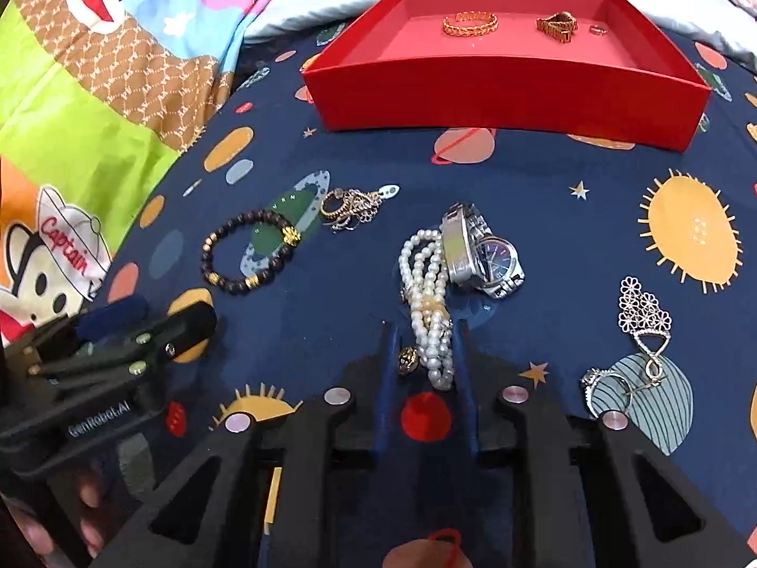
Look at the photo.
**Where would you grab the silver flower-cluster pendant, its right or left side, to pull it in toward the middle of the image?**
Left

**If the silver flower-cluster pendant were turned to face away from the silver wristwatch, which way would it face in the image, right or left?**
Right

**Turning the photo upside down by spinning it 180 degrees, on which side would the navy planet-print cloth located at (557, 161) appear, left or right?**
Left

